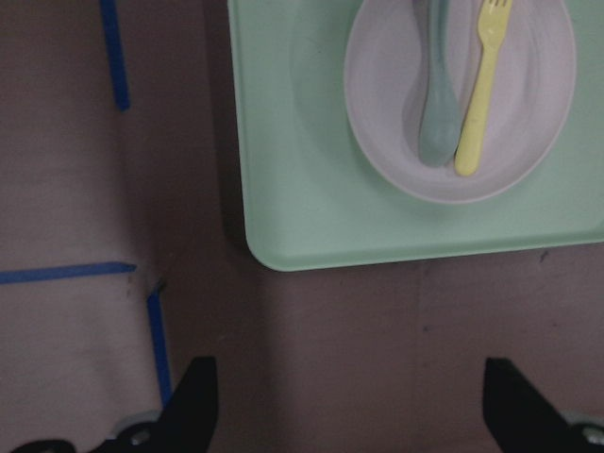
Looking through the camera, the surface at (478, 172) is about 38.5 cm away.
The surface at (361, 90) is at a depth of 34.9 cm.
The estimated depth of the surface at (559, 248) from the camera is 43.8 cm.
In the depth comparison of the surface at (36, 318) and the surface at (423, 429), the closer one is the surface at (36, 318).
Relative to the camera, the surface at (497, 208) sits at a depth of 40.7 cm.
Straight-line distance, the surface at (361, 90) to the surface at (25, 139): 24.6 cm.
